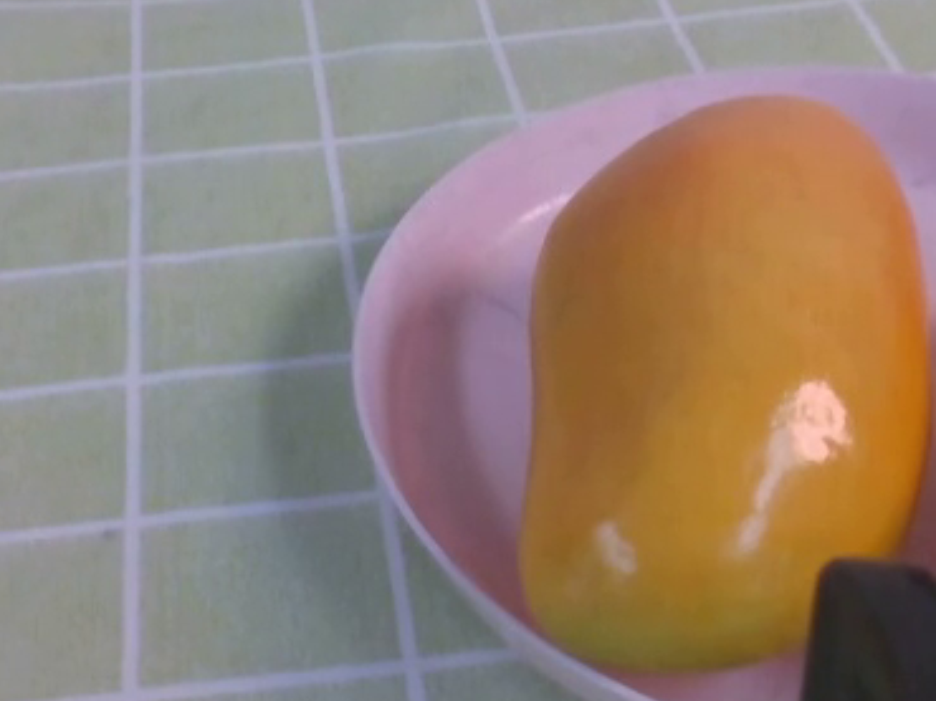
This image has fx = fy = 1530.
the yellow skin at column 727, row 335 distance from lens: 0.23 m
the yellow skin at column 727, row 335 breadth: 0.06 m
